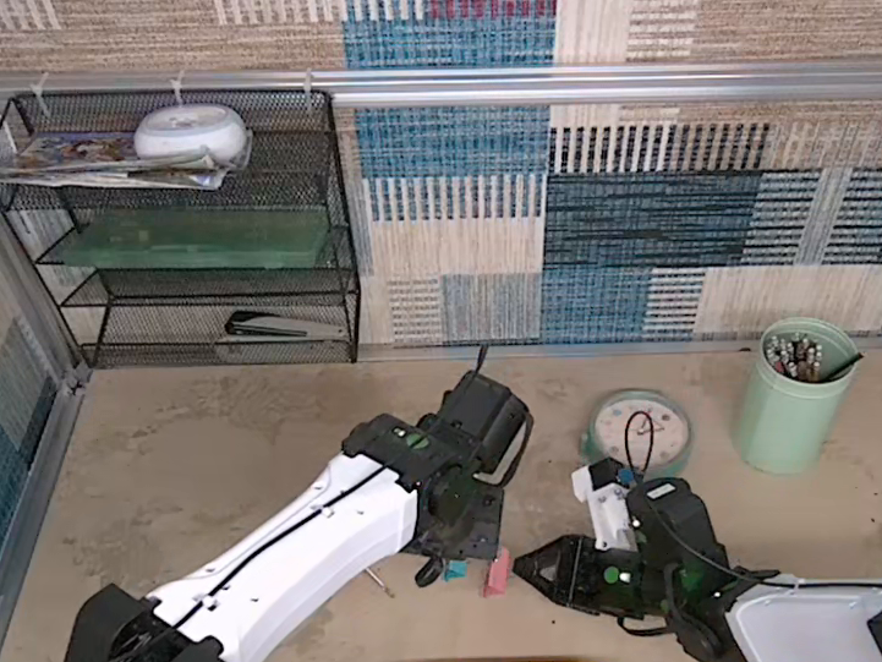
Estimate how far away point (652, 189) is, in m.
1.091
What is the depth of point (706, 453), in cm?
112.4
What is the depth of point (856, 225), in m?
1.135
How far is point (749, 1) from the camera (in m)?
0.913
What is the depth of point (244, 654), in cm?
49.9
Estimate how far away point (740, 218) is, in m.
1.123
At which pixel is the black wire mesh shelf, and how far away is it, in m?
(213, 224), 1.074 m
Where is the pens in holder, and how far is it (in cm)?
(800, 359), 97.7 cm
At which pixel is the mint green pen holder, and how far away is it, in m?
(785, 425), 1.053 m
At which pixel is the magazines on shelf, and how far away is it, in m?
(55, 159), 0.928 m
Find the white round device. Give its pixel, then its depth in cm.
(189, 130), 91.8 cm
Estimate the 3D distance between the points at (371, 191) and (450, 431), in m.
0.490
